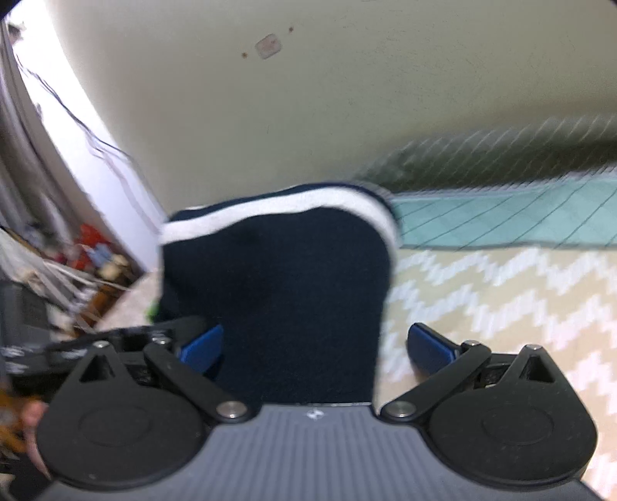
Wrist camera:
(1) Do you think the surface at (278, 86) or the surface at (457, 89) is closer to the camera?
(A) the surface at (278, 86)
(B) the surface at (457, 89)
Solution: B
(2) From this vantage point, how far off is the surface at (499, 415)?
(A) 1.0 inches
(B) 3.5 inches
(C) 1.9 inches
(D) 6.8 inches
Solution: C
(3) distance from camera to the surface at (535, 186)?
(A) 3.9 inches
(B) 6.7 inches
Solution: B
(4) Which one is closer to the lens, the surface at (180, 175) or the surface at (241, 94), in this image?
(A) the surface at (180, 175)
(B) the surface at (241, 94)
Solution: B
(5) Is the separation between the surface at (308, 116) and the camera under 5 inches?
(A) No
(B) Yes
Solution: A
